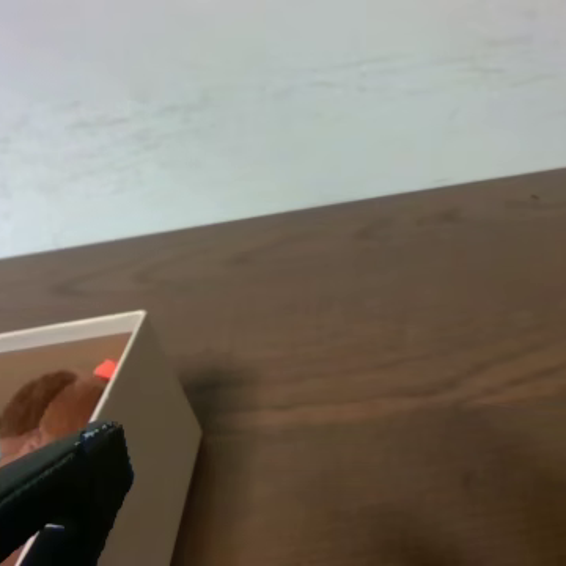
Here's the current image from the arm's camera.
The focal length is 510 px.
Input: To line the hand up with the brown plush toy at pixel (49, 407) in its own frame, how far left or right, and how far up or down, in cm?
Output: left: 15.2 centimetres and down: 8.7 centimetres
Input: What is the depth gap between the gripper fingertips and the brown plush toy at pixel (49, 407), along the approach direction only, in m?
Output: 0.124 metres
